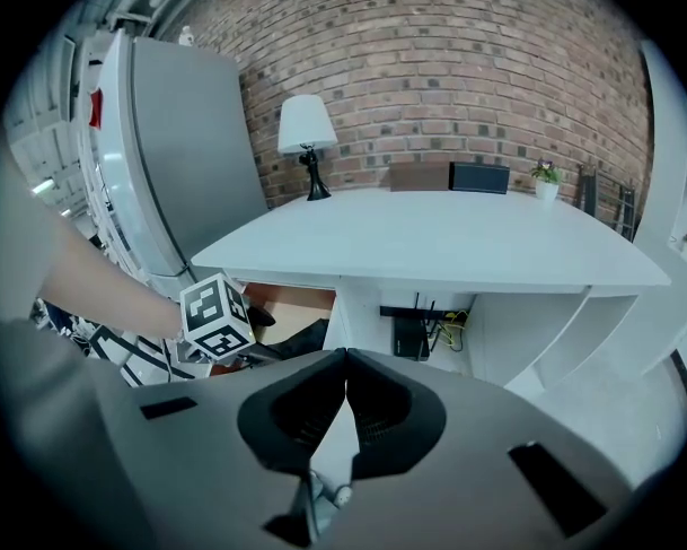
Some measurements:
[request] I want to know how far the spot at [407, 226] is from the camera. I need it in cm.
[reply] Somewhere near 27.7 centimetres.
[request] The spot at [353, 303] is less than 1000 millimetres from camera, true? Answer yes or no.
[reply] Yes.
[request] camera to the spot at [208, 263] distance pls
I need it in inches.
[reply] It's about 11.7 inches away.
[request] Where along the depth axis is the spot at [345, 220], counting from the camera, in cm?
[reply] The spot at [345, 220] sits about 34.3 centimetres away.
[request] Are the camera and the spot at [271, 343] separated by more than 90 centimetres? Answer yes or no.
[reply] No.
